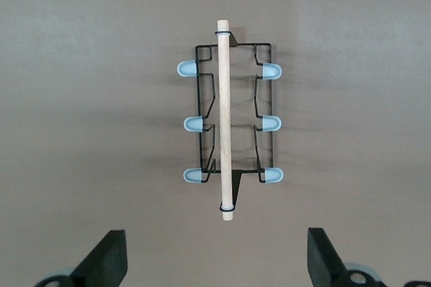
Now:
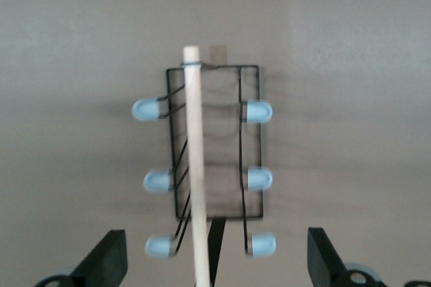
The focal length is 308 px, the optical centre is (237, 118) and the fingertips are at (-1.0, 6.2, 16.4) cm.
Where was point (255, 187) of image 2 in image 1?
[268, 129]
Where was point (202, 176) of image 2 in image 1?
[229, 116]
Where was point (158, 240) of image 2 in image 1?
[193, 170]
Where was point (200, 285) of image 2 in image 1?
[227, 198]
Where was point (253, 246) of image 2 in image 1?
[265, 175]
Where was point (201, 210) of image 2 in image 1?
[228, 143]
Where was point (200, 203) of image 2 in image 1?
[227, 137]
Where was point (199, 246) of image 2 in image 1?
[225, 169]
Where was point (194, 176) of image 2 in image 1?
[224, 116]
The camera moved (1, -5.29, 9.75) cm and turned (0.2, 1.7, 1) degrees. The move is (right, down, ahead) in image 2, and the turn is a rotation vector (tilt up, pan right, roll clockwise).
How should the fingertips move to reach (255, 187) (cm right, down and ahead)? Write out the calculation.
In image 1: (268, 129)
Lens distortion: small
Corrected for the turn = (268, 129) rotated by (-0.2, -1.7, -1) degrees = (259, 130)
Parallax in y = 130 - 187 = -57 px
Pixels from centre = 130 - 118 = 12 px
Depth = (focal length · move down - pixels from centre · move ahead) / parallax = (308 · (-5.29) - 12 · 9.75) / (-57) = (-1629.32 - 117) / (-57) = -1746.32 / (-57) = 30.6 cm
Right of the camera = (x - centre x) · depth / focal length = (255 - 237) · 30.6 / 308 = 1.8 cm
Down from the camera = (y - centre y) · depth / focal length = (187 - 118) · 30.6 / 308 = 6.9 cm
From the fingertips = (right, down, depth) - fingertips = (1.8, 6.9, 30.6) - (-1.0, 6.2, 16.4) = (2.8, 0.7, 14.2) cm
Between the fingers? no
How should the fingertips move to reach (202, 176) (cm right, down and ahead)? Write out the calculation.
In image 1: (229, 116)
Lens distortion: small
Corrected for the turn = (229, 116) rotated by (-0.2, -1.7, -1) degrees = (220, 117)
Parallax in y = 117 - 176 = -59 px
Pixels from centre = 117 - 118 = -1 px
Depth = (focal length · move down - pixels from centre · move ahead) / parallax = (308 · (-5.29) - (-1) · 9.75) / (-59) = (-1629.32 - (-9.75)) / (-59) = -1619.57 / (-59) = 27.5 cm
Right of the camera = (x - centre x) · depth / focal length = (202 - 237) · 27.5 / 308 = -3.1 cm
Down from the camera = (y - centre y) · depth / focal length = (176 - 118) · 27.5 / 308 = 5.2 cm
From the fingertips = (right, down, depth) - fingertips = (-3.1, 5.2, 27.5) - (-1.0, 6.2, 16.4) = (-2.1, -1.0, 11.1) cm
Between the fingers? no
